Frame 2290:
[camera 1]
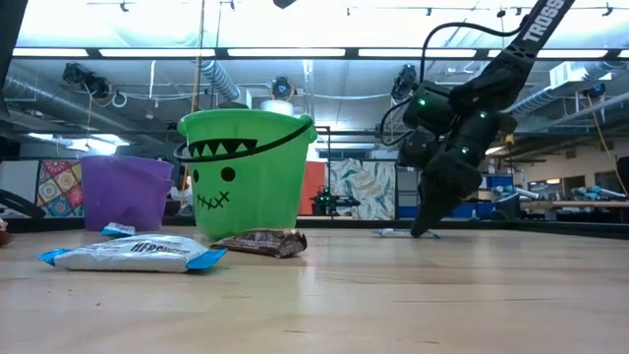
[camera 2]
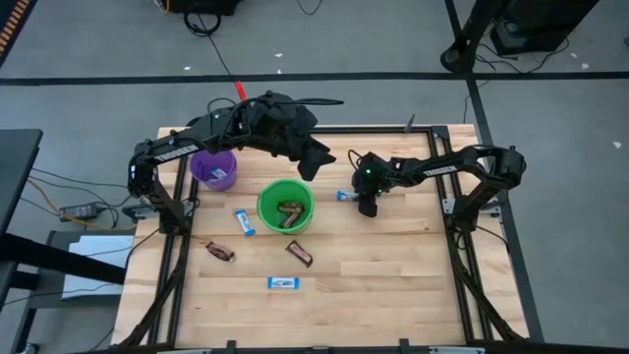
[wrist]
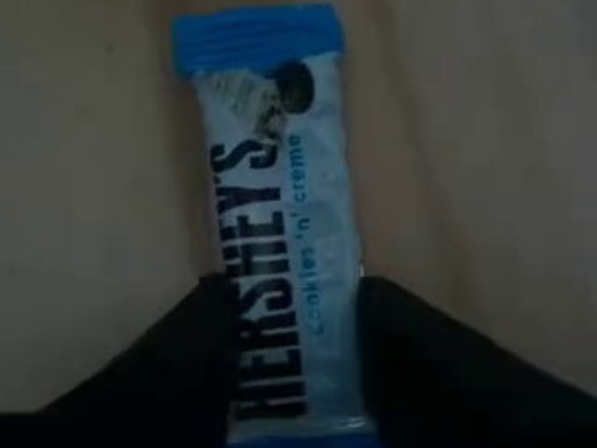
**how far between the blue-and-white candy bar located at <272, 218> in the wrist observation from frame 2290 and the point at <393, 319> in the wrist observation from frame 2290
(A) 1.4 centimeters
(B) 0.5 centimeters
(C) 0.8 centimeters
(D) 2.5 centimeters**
(D)

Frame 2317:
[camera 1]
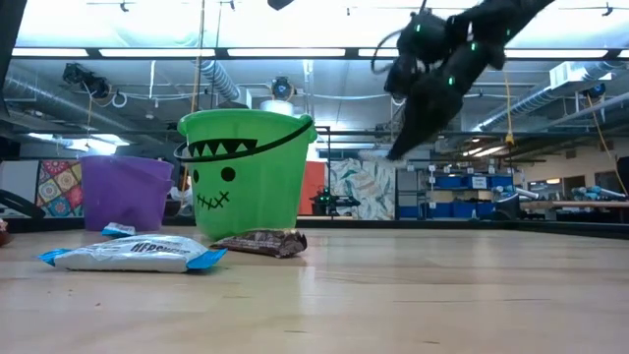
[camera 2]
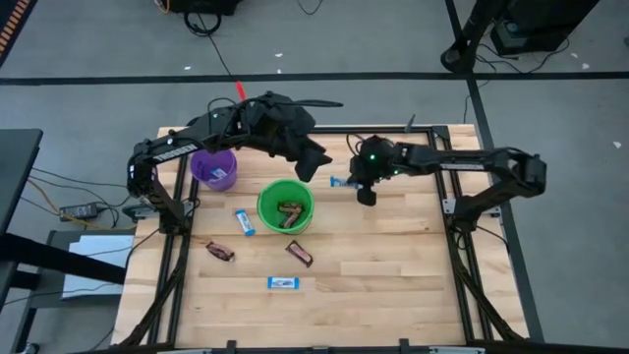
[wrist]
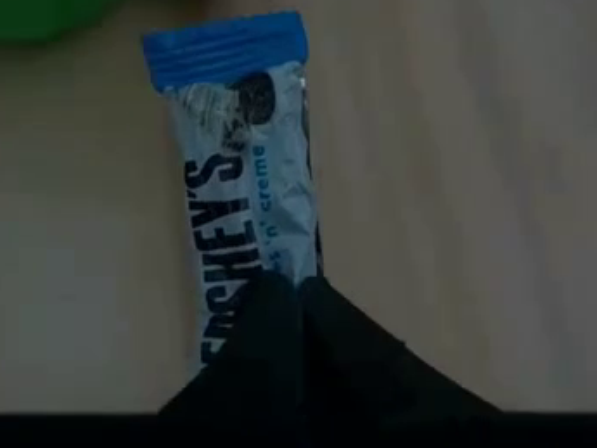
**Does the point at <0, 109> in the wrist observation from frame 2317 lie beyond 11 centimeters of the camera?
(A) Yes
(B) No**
(A)

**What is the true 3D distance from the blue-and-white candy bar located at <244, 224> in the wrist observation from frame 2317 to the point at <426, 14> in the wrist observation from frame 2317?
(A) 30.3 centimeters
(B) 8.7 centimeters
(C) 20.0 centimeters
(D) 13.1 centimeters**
(C)

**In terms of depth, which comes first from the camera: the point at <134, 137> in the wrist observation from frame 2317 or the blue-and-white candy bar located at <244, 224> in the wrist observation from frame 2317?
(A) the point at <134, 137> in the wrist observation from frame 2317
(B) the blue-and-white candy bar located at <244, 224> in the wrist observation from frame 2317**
(B)

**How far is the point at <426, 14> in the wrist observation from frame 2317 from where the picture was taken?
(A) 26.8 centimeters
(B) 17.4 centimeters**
(A)

